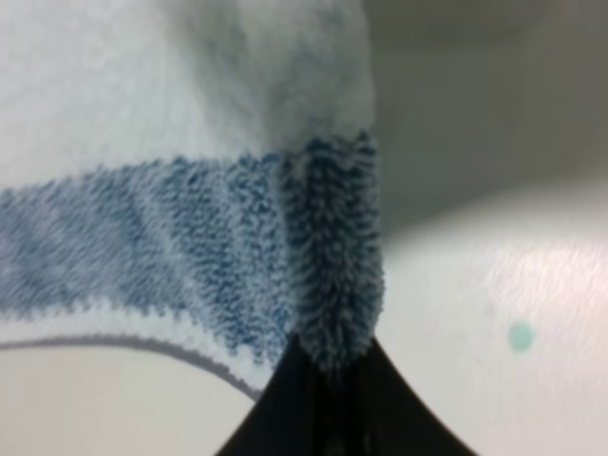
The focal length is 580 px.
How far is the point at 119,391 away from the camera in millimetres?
247

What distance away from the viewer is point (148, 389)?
23.7 cm

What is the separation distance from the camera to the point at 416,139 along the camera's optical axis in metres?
0.144

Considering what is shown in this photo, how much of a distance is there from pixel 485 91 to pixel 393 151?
0.087 ft

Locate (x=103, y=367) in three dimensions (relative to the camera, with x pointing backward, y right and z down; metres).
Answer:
(-0.245, -0.084, 0.059)

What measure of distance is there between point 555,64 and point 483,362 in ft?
0.263

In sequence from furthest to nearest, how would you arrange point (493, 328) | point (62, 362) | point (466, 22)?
1. point (62, 362)
2. point (493, 328)
3. point (466, 22)

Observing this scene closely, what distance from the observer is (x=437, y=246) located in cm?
15.2

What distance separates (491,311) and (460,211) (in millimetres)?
28

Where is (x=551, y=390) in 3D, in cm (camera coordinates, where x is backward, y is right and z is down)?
(-15.5, 6.6, 4.4)

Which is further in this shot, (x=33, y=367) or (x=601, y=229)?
(x=33, y=367)

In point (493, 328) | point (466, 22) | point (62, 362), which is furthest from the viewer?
point (62, 362)

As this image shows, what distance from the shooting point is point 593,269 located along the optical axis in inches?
5.42

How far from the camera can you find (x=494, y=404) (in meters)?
0.164

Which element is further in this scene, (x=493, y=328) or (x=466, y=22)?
(x=493, y=328)

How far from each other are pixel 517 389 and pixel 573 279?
0.037 meters

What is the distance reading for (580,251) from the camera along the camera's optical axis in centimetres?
13.7

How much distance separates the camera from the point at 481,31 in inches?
5.04

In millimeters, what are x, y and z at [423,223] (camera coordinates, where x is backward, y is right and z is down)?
(-152, 32, -1)

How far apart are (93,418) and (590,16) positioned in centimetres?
24.7

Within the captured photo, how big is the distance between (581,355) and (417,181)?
6.0 centimetres

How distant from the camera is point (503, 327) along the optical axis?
0.153m
